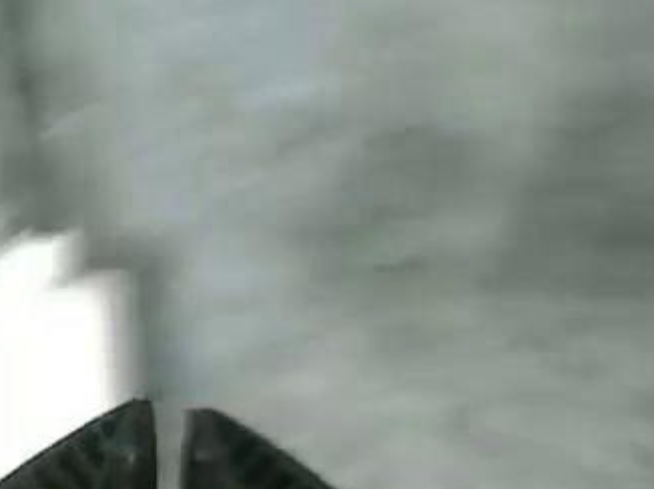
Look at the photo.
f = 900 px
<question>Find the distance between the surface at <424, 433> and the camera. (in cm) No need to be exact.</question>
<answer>Roughly 17 centimetres</answer>
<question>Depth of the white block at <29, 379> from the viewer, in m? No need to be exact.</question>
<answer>Roughly 0.16 metres</answer>
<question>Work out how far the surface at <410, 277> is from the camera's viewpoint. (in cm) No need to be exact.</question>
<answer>Roughly 16 centimetres</answer>
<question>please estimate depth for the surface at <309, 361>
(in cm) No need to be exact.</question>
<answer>Roughly 17 centimetres</answer>
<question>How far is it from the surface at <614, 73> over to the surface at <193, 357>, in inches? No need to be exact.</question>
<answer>Roughly 3 inches</answer>
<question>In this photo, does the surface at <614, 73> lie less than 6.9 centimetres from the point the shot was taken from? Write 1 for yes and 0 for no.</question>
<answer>0</answer>
